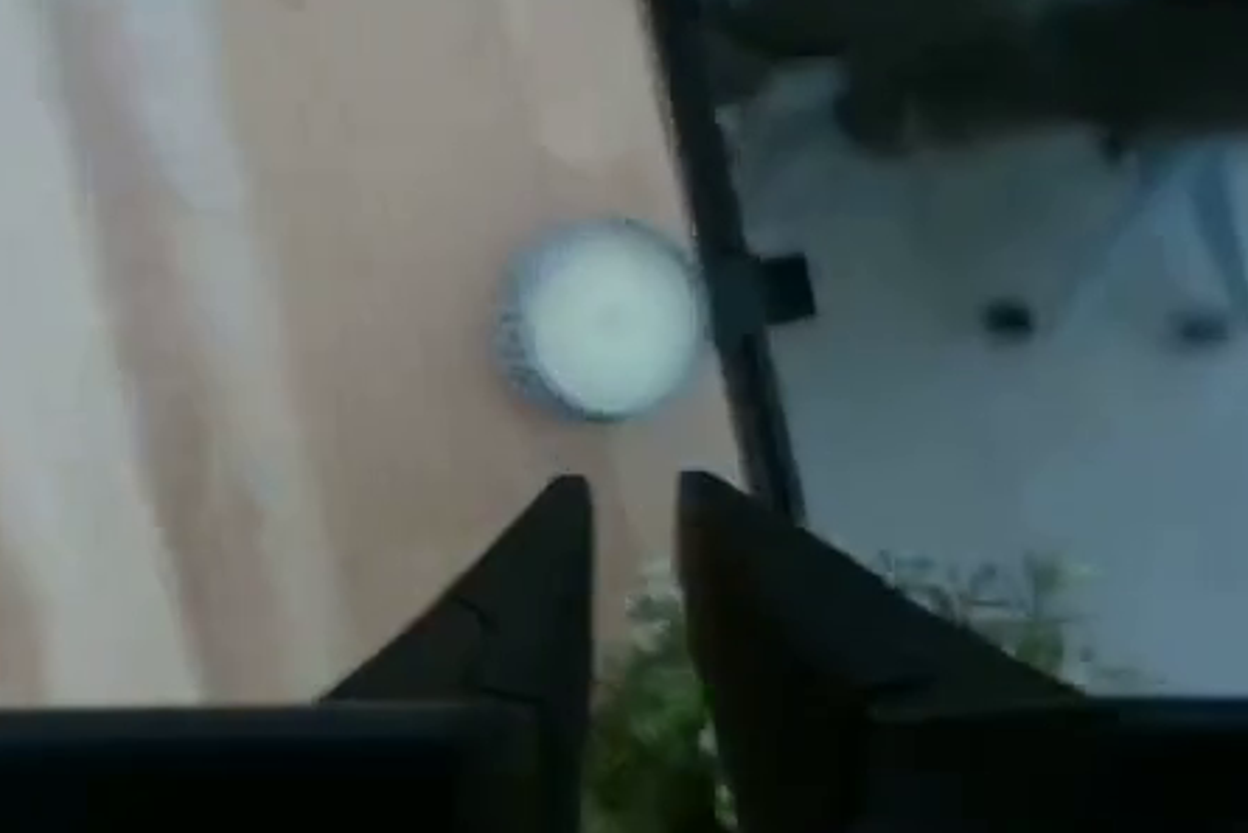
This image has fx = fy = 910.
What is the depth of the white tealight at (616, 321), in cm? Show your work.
Actual span ≈ 6.6 cm
Edge pixels: (497, 321), (702, 321)
Span in pixels = 702 - 497 = 205 px
Distance = focal length * actual span / span in pixels = 910 * 6.6 / 205 = 29.3 cm
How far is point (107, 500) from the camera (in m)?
0.256
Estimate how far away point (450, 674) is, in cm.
6.2
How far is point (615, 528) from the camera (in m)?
0.298
